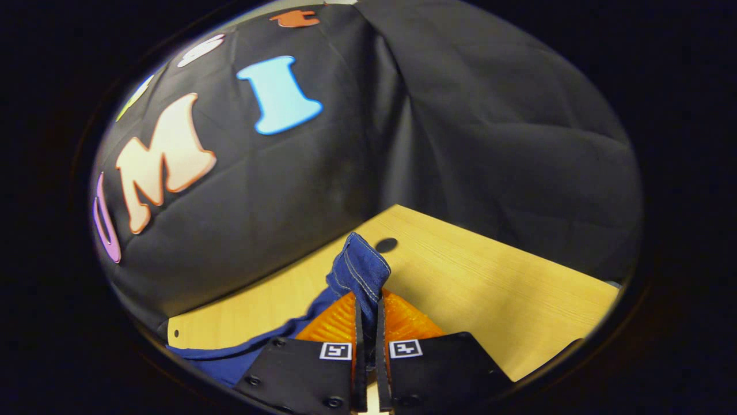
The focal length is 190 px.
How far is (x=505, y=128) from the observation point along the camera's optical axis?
0.412 meters

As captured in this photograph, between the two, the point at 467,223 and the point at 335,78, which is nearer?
the point at 335,78

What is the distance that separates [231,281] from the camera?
38.2 centimetres

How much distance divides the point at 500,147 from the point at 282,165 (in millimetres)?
659

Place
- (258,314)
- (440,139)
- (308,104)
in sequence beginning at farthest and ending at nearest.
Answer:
(440,139) > (308,104) > (258,314)

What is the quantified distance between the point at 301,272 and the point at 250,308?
178 mm

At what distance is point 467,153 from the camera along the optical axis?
0.552 meters

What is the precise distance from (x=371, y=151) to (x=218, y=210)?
1.522 ft

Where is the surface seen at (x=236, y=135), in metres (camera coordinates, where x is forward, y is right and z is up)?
(0.311, -0.309, 0.202)

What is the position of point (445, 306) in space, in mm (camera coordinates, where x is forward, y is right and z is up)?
(236, 120, -168)

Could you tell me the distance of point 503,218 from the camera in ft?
1.904

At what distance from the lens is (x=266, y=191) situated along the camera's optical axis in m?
0.385

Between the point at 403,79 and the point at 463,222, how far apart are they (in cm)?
69.9

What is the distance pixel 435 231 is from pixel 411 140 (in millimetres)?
397

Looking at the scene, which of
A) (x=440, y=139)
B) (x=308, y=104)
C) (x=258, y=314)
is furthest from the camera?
(x=440, y=139)

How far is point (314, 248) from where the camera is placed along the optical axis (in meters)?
0.495

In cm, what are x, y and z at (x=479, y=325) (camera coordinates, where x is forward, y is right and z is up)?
(18.1, 16.1, -18.7)

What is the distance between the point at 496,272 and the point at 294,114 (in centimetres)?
58.3

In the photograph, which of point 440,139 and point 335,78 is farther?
point 440,139

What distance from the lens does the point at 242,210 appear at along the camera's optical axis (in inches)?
14.28

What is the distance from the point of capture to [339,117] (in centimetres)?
43.8

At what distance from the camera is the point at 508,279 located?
0.232 m
